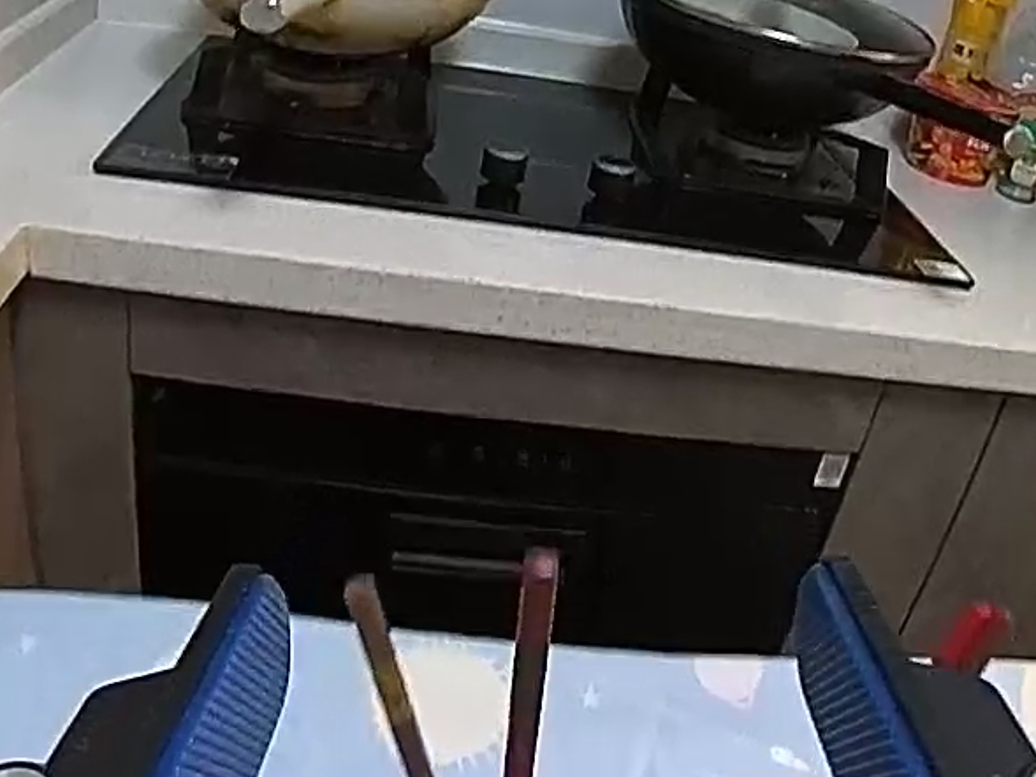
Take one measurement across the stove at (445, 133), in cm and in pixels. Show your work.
True size ≈ 71.0 cm
Endpoints: (156, 95), (892, 193)
Apparent size = √((892 - 156)² + (193 - 95)²) = 742 px
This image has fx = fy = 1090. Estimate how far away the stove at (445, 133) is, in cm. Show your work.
Distance = focal length · true size / apparent size = 1090 · 71.0 / 742 = 104.3 cm
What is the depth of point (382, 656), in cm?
25.2
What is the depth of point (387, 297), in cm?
76.0
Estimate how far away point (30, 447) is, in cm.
81.4
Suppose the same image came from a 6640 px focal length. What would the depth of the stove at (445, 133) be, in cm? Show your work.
Distance = focal length · true size / apparent size = 6640 · 71.0 / 742 = 635.4 cm
